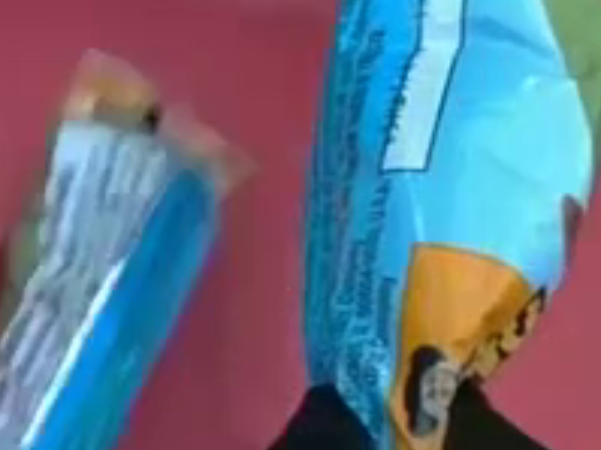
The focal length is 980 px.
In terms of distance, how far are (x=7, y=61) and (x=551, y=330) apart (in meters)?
0.118

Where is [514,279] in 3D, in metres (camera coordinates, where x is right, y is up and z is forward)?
(0.021, -0.005, 0.095)

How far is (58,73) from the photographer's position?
183 mm

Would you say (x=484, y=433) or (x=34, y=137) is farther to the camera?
(x=34, y=137)

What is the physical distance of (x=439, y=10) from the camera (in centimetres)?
10.3

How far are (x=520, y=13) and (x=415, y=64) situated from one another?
13 millimetres

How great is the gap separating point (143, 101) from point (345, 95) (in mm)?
78

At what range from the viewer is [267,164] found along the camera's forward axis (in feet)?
0.623

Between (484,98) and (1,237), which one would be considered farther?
(1,237)

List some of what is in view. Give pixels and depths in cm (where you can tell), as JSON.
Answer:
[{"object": "light-blue granola bar", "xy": [454, 164], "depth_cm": 9.8}, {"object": "silvery-blue bar", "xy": [31, 391]}]

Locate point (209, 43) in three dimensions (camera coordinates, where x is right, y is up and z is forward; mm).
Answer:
(-18, 35, 193)

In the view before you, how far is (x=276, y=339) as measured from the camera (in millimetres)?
181

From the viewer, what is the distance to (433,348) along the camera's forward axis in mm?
93

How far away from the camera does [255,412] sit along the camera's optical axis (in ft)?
0.580

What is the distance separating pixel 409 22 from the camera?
0.342 feet

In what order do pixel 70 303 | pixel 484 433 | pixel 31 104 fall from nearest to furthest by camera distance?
pixel 484 433 → pixel 70 303 → pixel 31 104

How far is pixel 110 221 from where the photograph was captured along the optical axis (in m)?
0.163

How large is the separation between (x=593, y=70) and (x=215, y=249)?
93mm
